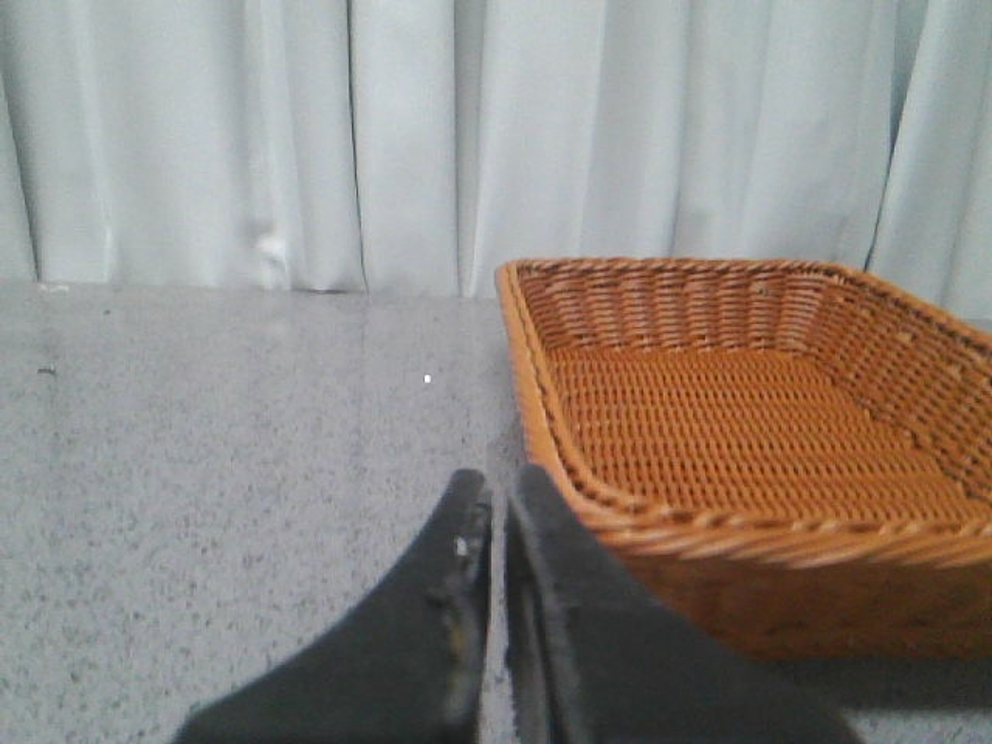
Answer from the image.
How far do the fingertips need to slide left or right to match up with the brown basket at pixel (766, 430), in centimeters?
Right by 14.4 centimeters
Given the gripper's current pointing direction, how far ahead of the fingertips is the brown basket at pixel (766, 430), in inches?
10.1 inches
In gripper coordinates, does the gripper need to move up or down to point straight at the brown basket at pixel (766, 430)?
Down
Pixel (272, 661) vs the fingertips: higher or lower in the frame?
Lower
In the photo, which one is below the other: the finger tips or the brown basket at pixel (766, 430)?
The finger tips
